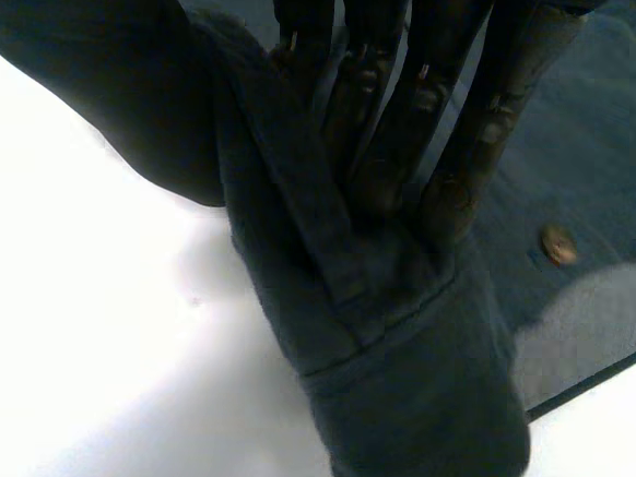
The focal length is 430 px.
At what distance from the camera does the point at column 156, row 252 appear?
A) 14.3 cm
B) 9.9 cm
A) 14.3 cm
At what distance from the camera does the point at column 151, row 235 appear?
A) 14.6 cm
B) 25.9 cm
A) 14.6 cm
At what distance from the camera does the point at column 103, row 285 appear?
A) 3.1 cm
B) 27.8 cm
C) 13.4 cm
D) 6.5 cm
C) 13.4 cm
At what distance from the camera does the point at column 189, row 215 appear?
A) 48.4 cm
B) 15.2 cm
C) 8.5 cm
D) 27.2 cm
B) 15.2 cm
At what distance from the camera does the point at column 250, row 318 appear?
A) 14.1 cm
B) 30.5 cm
A) 14.1 cm
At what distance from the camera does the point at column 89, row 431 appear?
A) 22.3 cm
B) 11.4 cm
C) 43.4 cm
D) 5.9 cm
B) 11.4 cm
